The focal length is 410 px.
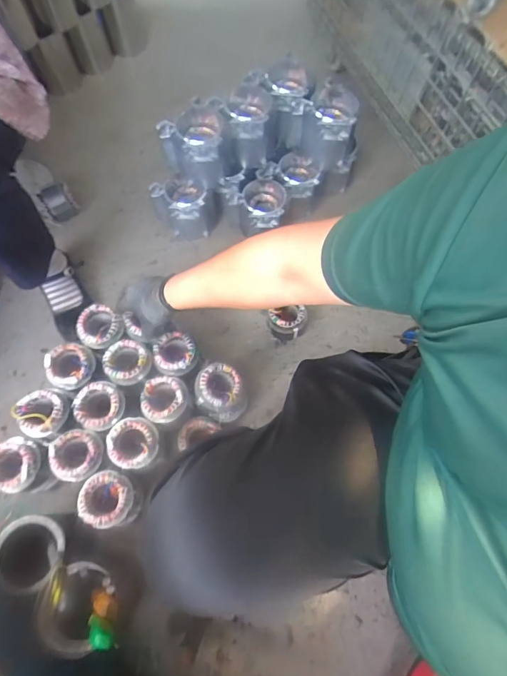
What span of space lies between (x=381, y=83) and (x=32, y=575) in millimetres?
1139

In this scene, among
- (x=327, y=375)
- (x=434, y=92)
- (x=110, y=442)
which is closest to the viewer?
(x=327, y=375)

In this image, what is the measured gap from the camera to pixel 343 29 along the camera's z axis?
959 millimetres

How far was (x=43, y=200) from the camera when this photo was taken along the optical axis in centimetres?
93.9

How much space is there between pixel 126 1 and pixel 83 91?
9.87 inches

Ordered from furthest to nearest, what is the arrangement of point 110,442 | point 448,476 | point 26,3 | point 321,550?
point 26,3, point 110,442, point 321,550, point 448,476

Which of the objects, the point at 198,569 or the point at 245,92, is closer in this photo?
the point at 198,569

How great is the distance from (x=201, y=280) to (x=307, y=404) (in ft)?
0.764

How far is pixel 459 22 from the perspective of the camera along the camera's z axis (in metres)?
0.700

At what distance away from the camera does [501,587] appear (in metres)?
0.286

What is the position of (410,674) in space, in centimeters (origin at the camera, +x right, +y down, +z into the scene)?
(25.6, 54.8, 66.4)

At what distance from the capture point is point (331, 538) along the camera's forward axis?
38.3cm

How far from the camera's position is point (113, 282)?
95.3cm

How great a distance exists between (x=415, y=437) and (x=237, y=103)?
764mm

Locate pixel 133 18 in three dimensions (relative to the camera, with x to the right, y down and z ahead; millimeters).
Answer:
(-328, -877, 1121)

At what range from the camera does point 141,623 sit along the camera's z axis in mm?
734

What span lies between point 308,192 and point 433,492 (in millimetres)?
730

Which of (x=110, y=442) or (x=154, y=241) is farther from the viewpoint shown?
(x=154, y=241)

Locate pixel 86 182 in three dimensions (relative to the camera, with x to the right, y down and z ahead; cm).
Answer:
(-41.2, -38.5, 101.1)

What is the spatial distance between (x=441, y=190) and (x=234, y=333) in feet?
2.116

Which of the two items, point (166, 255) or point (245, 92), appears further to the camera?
point (166, 255)

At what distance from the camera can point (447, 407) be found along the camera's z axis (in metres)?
0.294

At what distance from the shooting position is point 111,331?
0.758m
